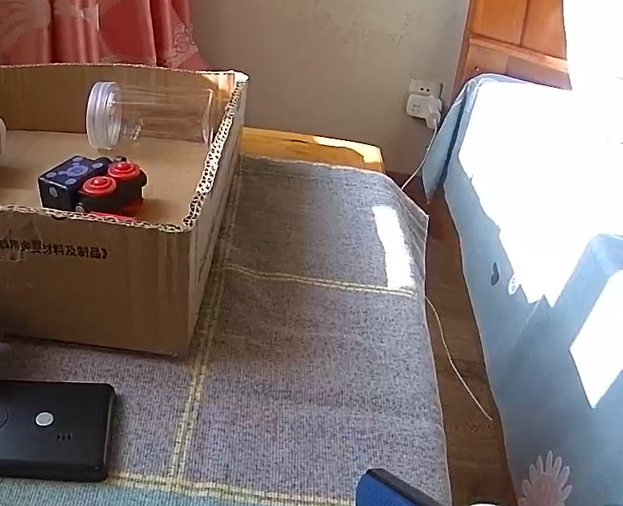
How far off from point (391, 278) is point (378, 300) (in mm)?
27

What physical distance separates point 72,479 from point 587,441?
23.72 inches

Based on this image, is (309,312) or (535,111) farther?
(535,111)

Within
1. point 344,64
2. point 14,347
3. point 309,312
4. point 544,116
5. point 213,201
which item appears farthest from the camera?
point 344,64

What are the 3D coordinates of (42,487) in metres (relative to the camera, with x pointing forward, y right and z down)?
(0.214, -0.108, 0.096)

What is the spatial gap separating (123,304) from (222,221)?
0.145 meters

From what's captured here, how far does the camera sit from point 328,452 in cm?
25.9

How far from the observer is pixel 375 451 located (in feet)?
0.868

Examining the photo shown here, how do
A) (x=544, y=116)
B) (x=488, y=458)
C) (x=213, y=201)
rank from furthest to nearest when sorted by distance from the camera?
(x=544, y=116)
(x=488, y=458)
(x=213, y=201)

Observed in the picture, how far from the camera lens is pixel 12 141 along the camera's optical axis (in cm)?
44.2

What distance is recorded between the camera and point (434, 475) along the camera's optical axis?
0.259 m

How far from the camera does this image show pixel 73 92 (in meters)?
0.450

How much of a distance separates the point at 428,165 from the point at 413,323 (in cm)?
111.1

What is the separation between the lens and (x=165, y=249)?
0.247 meters

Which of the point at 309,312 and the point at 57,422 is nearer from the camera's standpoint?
the point at 57,422

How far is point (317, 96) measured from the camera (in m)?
1.525

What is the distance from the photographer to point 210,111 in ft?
1.511

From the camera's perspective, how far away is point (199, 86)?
1.489 ft

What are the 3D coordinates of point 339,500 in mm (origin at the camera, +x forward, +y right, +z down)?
(239, 15, 103)

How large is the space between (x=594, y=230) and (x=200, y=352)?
2.121 feet

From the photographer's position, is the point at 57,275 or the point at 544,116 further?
the point at 544,116

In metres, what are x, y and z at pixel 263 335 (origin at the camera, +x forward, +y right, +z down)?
(0.314, -0.025, 0.043)

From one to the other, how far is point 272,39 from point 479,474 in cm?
108.8
